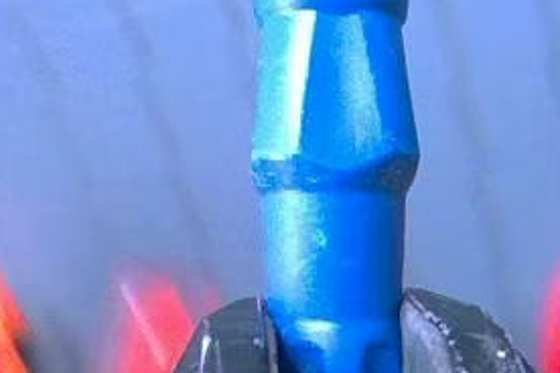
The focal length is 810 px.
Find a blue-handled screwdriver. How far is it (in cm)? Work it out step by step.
Location: (329, 191)
Endpoints: (266, 283), (400, 283)
Size in pixels = 400 - 266 = 134 px
True size ~ 1.6 cm
Depth = focal length * true size / size in pixels = 810 * 1.6 / 134 = 9.7 cm
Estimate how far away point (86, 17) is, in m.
0.230
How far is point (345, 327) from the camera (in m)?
0.094
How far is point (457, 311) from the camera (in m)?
0.094
